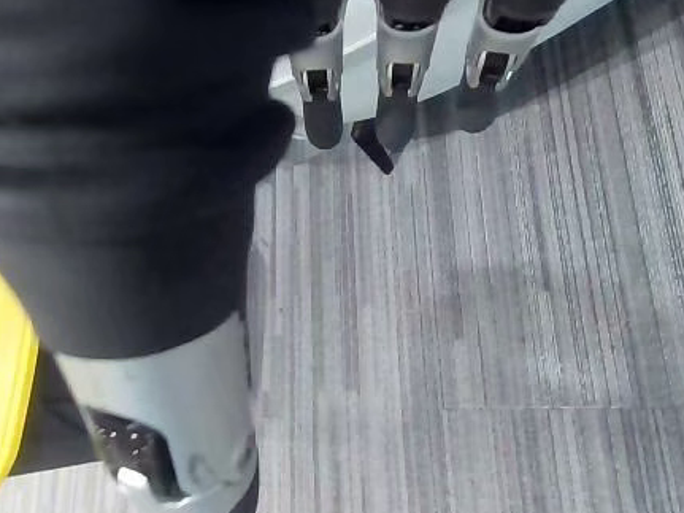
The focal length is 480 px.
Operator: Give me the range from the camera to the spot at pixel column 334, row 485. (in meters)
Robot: 0.739
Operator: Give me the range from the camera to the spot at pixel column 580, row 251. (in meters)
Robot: 0.602
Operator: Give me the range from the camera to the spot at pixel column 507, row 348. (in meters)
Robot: 0.627
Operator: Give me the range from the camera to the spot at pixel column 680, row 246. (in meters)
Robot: 0.538
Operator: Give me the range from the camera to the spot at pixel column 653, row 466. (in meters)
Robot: 0.503
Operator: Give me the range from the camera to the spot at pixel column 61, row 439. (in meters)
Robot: 0.623
